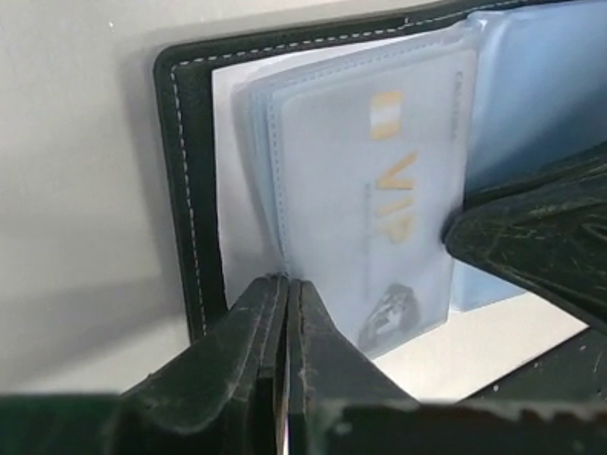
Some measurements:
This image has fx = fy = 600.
<question>Checking: how far is the spot at <449, 216> from my camera right now?
1: 7 inches 2: 17 inches 3: 10 inches 4: 26 inches</question>
<answer>1</answer>
<question>Which one's further back, the spot at <210, 339> or the spot at <163, 426>?
1: the spot at <210, 339> 2: the spot at <163, 426></question>
<answer>1</answer>
<question>The spot at <175, 8> or the spot at <463, 166>, which one's closer?
1: the spot at <463, 166> 2: the spot at <175, 8></question>
<answer>2</answer>
<question>Guess how far the spot at <452, 39> is from the lens.
1: 6 inches 2: 3 inches</question>
<answer>1</answer>
